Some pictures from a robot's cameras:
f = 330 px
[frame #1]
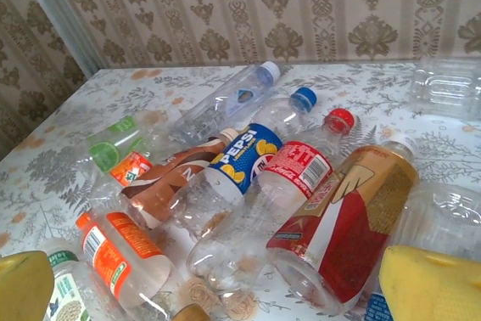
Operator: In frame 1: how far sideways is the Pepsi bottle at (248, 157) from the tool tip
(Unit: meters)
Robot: right 0.039 m
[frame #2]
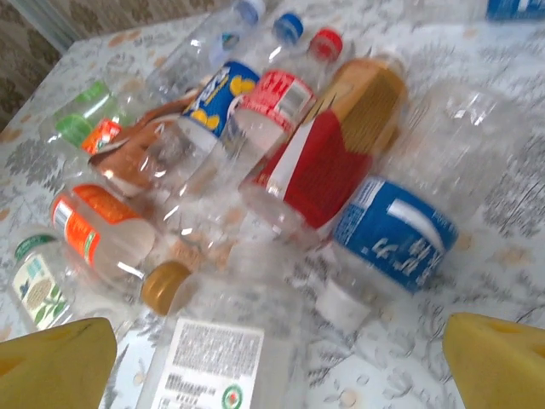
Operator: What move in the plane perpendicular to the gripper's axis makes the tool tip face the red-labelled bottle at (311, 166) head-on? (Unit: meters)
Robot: right 0.023 m and up 0.004 m
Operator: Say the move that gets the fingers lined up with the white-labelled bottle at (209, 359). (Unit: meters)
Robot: left 0.038 m and down 0.089 m
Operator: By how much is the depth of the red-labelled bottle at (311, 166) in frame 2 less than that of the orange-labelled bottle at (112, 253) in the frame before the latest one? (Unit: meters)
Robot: 0.095 m
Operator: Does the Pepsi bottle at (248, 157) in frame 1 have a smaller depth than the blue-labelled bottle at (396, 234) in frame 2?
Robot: nope
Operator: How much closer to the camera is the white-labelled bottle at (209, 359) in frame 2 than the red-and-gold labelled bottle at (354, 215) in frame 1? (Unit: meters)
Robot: 0.062 m
